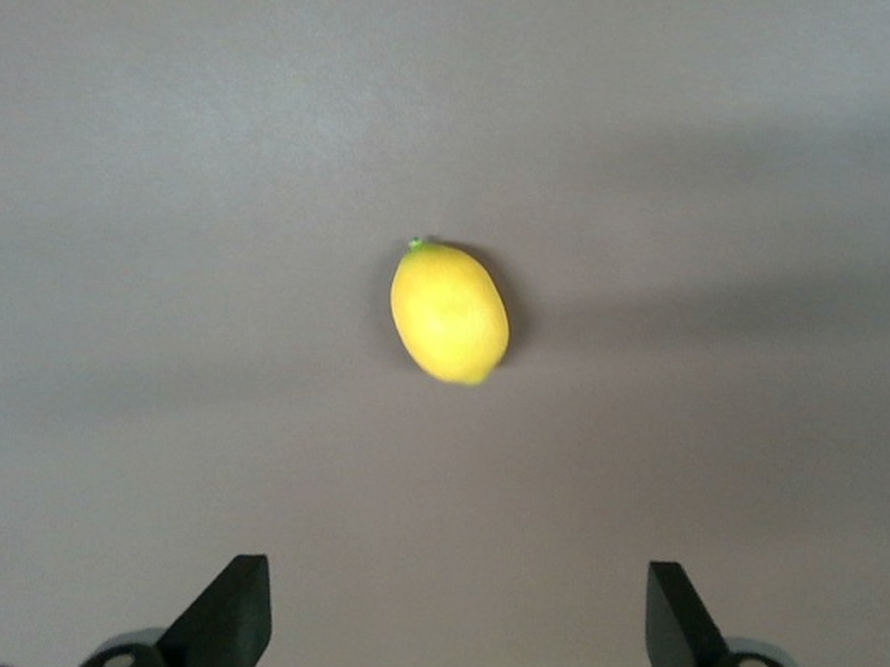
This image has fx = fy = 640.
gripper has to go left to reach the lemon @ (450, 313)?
Yes
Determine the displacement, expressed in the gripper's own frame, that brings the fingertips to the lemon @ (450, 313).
Left 16 mm; up 65 mm; forward 186 mm
